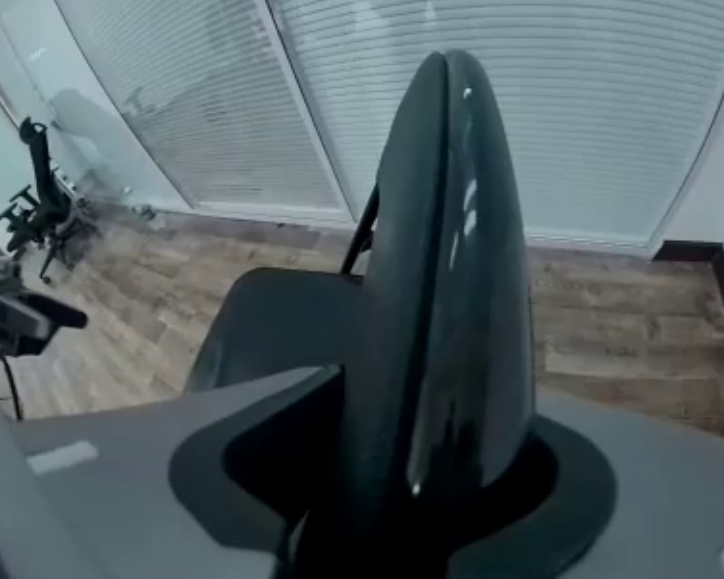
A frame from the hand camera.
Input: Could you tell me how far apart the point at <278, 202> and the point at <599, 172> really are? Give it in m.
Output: 1.25 m
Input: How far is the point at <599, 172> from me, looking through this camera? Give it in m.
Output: 0.61 m
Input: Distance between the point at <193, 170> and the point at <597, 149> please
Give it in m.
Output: 1.67 m
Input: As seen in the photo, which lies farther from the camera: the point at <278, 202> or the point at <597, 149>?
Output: the point at <278, 202>
